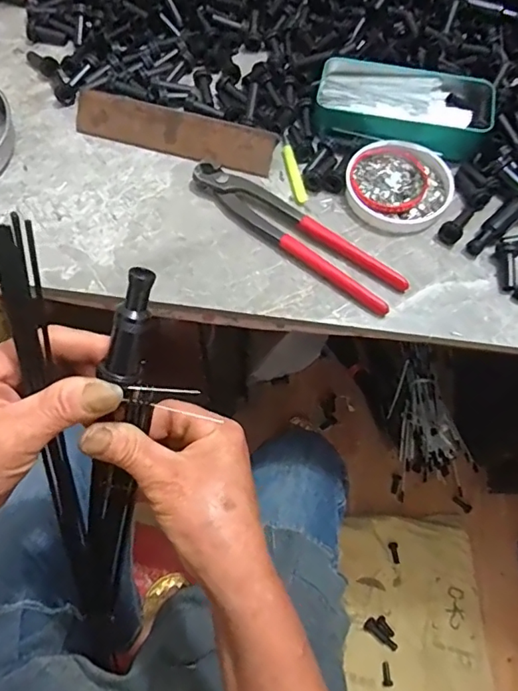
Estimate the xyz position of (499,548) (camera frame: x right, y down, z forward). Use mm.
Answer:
(533, 451, 1129)

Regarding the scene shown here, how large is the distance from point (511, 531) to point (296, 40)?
1073mm

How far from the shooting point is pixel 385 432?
1181mm

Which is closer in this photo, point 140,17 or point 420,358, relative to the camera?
point 140,17

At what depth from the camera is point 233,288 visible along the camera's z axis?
40.2 centimetres

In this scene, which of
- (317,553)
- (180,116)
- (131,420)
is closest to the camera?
(131,420)

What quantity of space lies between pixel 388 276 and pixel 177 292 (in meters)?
0.169

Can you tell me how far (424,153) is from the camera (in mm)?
453

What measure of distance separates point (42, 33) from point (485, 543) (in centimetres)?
122.2

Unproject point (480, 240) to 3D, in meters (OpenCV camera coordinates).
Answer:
(0.182, -0.086, 0.418)

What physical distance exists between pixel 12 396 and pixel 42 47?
0.425 meters

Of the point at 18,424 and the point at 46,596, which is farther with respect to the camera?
the point at 46,596

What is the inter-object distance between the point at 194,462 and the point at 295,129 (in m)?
0.342

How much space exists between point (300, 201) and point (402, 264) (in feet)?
0.340

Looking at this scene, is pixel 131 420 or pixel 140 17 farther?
pixel 140 17

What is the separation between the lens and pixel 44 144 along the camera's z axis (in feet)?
1.526

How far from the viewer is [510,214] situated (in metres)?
0.422

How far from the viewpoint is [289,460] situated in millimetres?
582

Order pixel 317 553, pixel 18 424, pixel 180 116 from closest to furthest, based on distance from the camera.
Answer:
pixel 18 424 → pixel 180 116 → pixel 317 553

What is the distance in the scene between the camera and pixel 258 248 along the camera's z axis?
0.420 metres

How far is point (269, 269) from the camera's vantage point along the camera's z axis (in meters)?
0.412

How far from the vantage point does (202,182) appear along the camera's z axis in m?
0.436

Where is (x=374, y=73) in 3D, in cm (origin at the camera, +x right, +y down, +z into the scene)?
(10.8, -25.4, 47.4)
